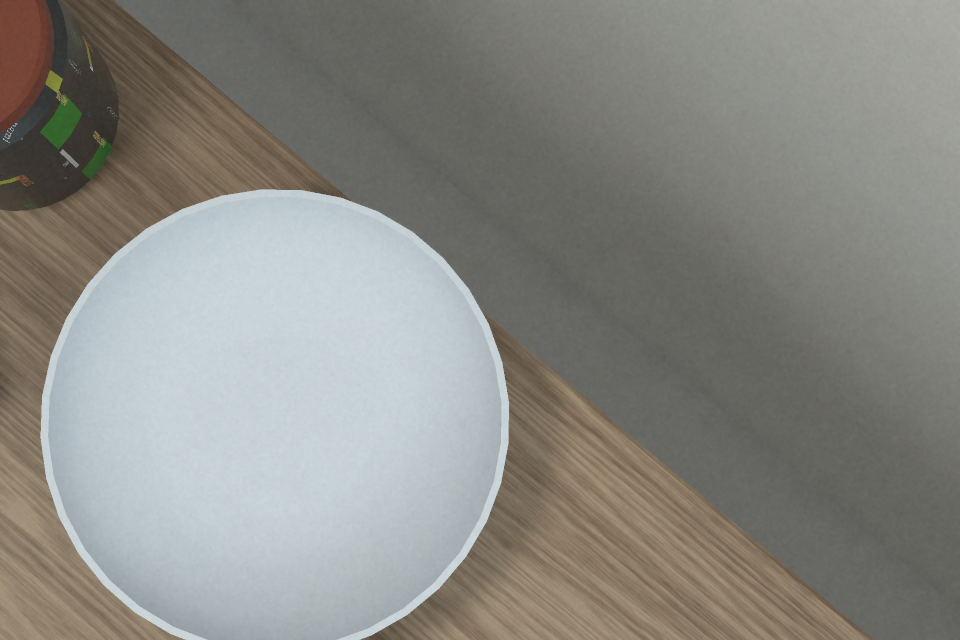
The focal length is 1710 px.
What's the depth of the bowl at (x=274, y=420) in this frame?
Close to 28.6 inches.
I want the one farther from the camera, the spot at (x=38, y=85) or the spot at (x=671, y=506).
Farther: the spot at (x=671, y=506)
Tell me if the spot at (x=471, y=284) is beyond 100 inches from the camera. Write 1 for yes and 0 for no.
0
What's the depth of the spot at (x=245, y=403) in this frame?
Approximately 28.6 inches.
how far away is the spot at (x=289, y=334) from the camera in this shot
Approximately 28.7 inches.
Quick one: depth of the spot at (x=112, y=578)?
The spot at (x=112, y=578) sits about 26.7 inches away.
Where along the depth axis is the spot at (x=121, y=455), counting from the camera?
The camera is 28.0 inches from the spot at (x=121, y=455).
